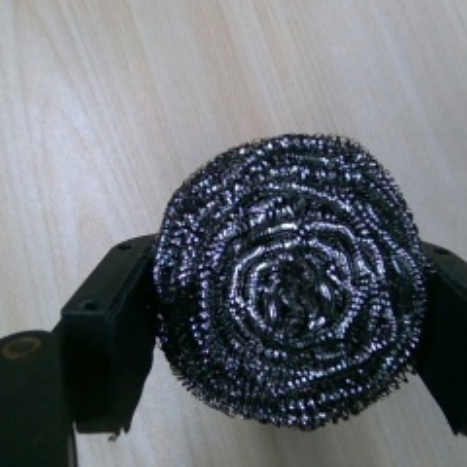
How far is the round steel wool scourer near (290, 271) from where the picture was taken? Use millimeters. 66 mm.
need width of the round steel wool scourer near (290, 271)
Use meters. 0.046 m.
